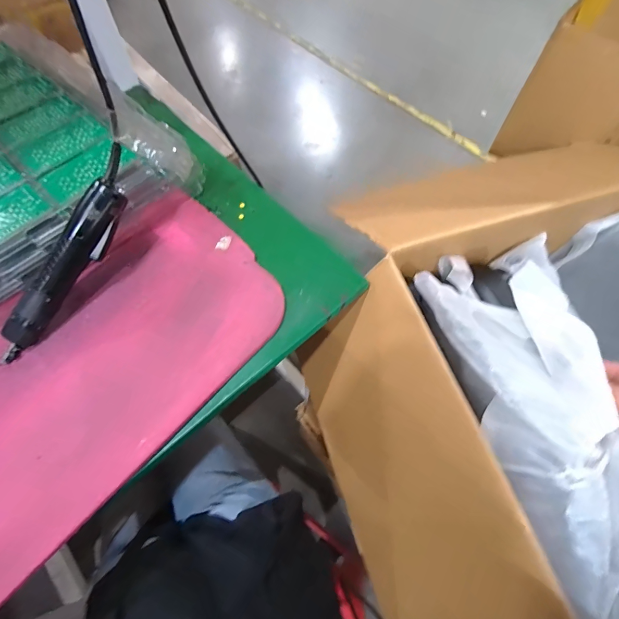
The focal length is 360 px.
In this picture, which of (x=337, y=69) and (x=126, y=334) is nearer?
(x=126, y=334)

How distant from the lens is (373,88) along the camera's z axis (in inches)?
71.90

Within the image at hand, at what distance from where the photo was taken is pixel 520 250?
0.54 m

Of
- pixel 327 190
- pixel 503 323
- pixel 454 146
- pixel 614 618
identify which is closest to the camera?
pixel 614 618

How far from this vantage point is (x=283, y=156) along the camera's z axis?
187.0 centimetres

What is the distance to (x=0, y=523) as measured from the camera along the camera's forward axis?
0.32 meters

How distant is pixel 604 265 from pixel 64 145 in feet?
2.60

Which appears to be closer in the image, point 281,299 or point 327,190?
point 281,299

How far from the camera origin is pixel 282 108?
2064mm

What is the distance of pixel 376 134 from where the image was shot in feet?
6.09

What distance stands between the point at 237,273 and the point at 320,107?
72.53 inches

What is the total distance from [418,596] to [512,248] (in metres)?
0.49

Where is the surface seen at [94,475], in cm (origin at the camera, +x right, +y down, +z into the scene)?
(-20.8, 16.1, 34.4)

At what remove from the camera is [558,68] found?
676 mm

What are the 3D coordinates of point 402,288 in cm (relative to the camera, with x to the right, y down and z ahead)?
(11.0, -2.4, 42.4)

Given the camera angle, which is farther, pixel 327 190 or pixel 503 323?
pixel 327 190

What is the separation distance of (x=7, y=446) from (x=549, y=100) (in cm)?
100.8

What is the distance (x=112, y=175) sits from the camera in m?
0.39

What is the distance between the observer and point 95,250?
1.301ft

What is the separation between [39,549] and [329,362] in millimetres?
376

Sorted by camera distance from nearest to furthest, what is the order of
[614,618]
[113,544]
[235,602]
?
1. [614,618]
2. [235,602]
3. [113,544]

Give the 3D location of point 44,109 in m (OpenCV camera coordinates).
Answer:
(-0.361, -0.273, 0.488)

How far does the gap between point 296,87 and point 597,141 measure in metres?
1.70
